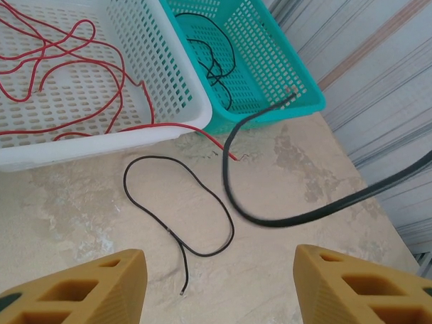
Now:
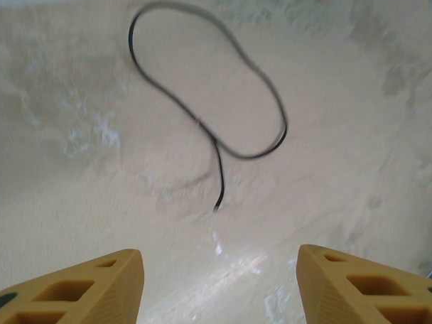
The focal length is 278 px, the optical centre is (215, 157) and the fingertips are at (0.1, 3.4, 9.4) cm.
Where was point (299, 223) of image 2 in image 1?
[249, 306]
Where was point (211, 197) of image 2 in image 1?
[179, 286]
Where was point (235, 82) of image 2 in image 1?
[195, 201]
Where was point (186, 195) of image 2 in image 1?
[160, 286]
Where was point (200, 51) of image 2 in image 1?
[169, 182]
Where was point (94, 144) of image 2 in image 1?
[96, 251]
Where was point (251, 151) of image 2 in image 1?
[208, 250]
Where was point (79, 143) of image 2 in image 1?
[86, 250]
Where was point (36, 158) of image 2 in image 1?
[55, 262]
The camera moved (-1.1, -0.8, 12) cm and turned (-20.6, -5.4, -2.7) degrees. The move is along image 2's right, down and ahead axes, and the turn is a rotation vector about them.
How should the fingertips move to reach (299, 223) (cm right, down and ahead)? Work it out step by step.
Same point in image 1: (249, 306)
Lens distortion: small
With the camera's turn undone = (249, 306) rotated by (20.6, 5.4, 2.7) degrees = (267, 197)
Shift in x = 267 − 299 = -32 px
Pixels from centre = 267 − 215 = 52 px
Depth = (focal length × move right − pixels from centre × move ahead) / shift = (278 × (-1.1) − 52 × 12) / (-32) = (-305.8 − 624) / (-32) = -929.8 / (-32) = 29.1 cm
Right of the camera = (x − centre x) × depth / focal length = (299 − 215) × 29.1 / 278 = 8.8 cm
Down from the camera = (y − centre y) × depth / focal length = (223 − 157) × 29.1 / 278 = 6.9 cm
Offset = (right, down, depth) − fingertips = (8.8, 6.9, 29.1) − (0.1, 3.4, 9.4) = (8.7, 3.5, 19.7) cm
Is that point where the fingertips would close? no
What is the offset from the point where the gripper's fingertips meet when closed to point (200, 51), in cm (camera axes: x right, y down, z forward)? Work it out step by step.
Same point in image 1: (169, 182)
Lens distortion: small
With the camera's turn undone = (169, 182) rotated by (20.6, 5.4, 2.7) degrees = (196, 79)
Shift in y = 79 − 51 = 28 px
Pixels from centre = 79 − 157 = -78 px
Depth = (focal length × move down − pixels from centre × move ahead) / shift = (278 × (-0.8) − (-78) × 12) / 28 = (-222.4 − (-936)) / 28 = 713.6 / 28 = 25.5 cm
Right of the camera = (x − centre x) × depth / focal length = (200 − 215) × 25.5 / 278 = -1.4 cm
Down from the camera = (y − centre y) × depth / focal length = (51 − 157) × 25.5 / 278 = -9.7 cm
Offset = (right, down, depth) − fingertips = (-1.4, -9.7, 25.5) − (0.1, 3.4, 9.4) = (-1.5, -13.1, 16.1) cm
Is that point where the fingertips would close? no
